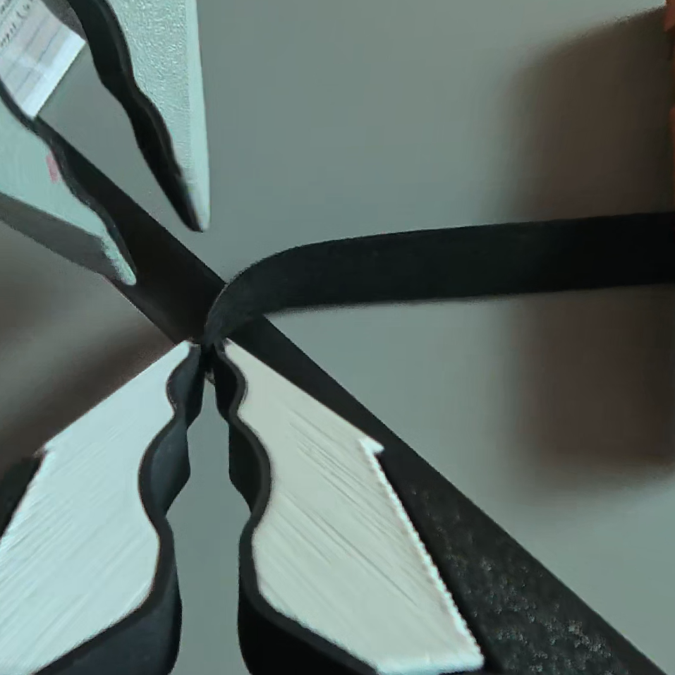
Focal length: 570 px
(1) depth from camera for the point at column 183, row 400
(in cm)
Solution: 10.9 centimetres
(2) distance the point at column 549, row 281 and the point at column 183, row 400
(in cm)
Solution: 10.4 centimetres
(3) Tell me how far it is between the point at column 634, row 183 and the point at column 451, row 652. (in cm)
Solution: 14.2 centimetres
(4) Is it the point at column 261, row 366 or the point at column 374, row 197 that's closer to the camera?
Solution: The point at column 261, row 366
(5) Determine the distance from the point at column 261, row 366 to the point at column 129, row 280. (in cm)
Solution: 4.6 centimetres
(6) Estimate how far from the lens the point at column 549, row 281 is. (in cm)
Solution: 16.7 centimetres
(7) camera to the point at column 634, row 183 distance pls
(in cm)
Solution: 17.3 centimetres
